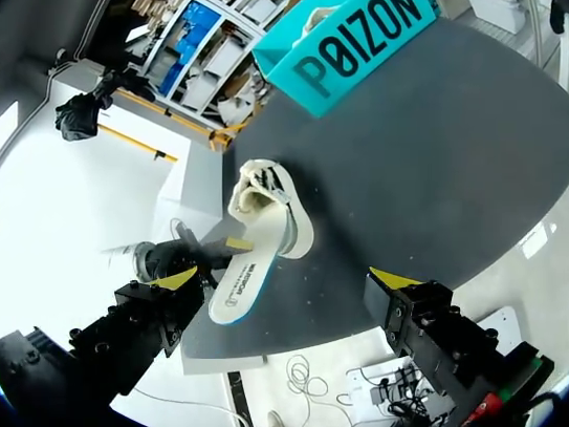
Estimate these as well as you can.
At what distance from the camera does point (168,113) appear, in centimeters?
182.8cm.
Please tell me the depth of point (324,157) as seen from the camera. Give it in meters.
0.411m.
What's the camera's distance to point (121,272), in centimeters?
30.8cm.
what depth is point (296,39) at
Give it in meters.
0.500m.
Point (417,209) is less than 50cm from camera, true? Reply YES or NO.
YES.
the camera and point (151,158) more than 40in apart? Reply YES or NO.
YES.
